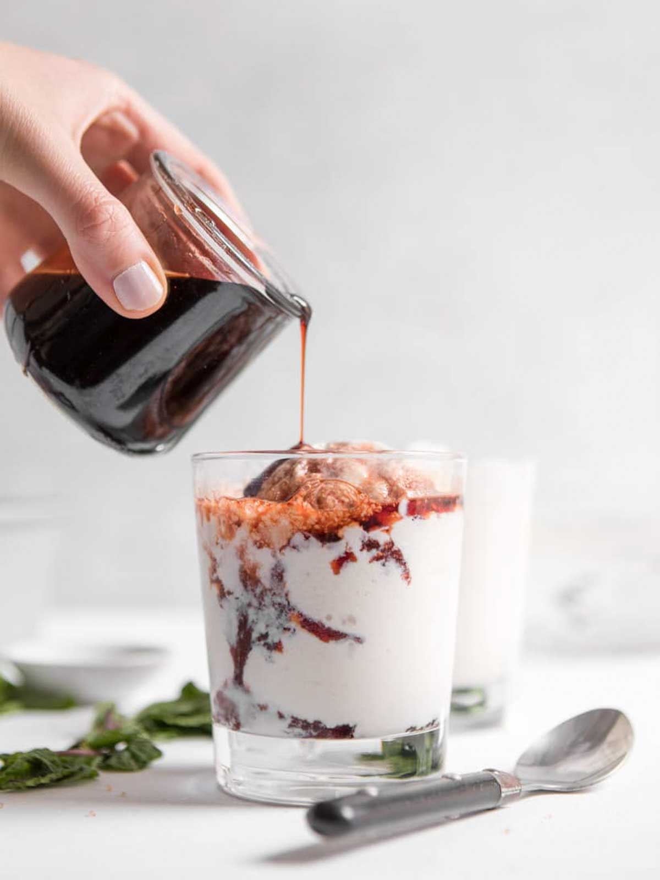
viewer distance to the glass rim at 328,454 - 465 millimeters.
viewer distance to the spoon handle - 409 millimeters.
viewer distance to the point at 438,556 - 477 millimeters.
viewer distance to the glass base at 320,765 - 461 millimeters.
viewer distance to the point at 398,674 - 469 millimeters.
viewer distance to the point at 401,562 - 467 millimeters.
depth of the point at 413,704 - 472 millimeters.
